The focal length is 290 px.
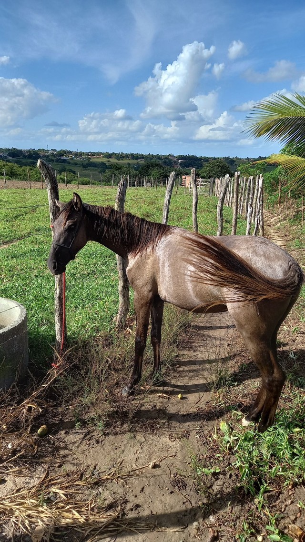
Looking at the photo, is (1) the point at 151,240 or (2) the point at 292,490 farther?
(1) the point at 151,240

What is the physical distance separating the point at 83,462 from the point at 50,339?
194cm

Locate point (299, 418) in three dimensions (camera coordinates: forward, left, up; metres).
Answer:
(2.91, -1.45, -1.46)

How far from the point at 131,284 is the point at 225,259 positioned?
1345 mm

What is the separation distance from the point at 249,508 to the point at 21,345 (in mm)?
2751

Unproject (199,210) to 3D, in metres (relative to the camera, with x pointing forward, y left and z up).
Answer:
(16.73, -2.69, 3.42)

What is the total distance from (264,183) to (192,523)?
1890cm

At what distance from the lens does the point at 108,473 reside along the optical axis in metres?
2.54

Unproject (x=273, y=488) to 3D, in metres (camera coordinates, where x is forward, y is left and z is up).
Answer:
(2.35, -0.97, -1.73)

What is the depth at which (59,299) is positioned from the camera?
3982 millimetres

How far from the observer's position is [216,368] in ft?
12.3

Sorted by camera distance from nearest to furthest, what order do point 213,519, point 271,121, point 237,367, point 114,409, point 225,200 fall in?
point 213,519, point 114,409, point 237,367, point 271,121, point 225,200

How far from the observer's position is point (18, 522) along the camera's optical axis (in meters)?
2.15

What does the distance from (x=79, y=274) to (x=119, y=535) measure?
5.74m

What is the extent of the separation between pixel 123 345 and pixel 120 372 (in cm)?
41

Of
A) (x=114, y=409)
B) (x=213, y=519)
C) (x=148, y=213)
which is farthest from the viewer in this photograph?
(x=148, y=213)

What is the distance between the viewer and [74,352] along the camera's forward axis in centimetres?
391

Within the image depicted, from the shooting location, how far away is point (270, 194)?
17.9m

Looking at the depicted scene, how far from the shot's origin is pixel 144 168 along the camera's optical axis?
194 ft

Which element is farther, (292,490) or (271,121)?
(271,121)

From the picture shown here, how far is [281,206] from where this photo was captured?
16922 mm

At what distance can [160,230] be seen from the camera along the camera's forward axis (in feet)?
11.1

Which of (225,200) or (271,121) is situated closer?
(271,121)
